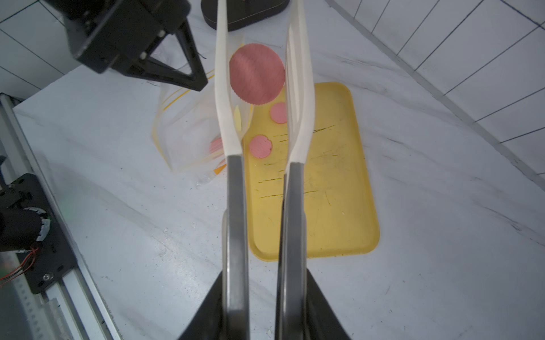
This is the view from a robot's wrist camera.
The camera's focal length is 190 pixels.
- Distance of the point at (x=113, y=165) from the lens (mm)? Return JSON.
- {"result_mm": 365}
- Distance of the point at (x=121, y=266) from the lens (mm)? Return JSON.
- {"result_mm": 324}
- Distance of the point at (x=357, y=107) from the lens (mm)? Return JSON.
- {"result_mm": 388}
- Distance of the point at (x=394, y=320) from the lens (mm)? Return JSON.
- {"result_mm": 297}
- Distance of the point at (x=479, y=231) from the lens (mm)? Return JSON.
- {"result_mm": 326}
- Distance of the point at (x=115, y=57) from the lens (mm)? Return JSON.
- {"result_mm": 122}
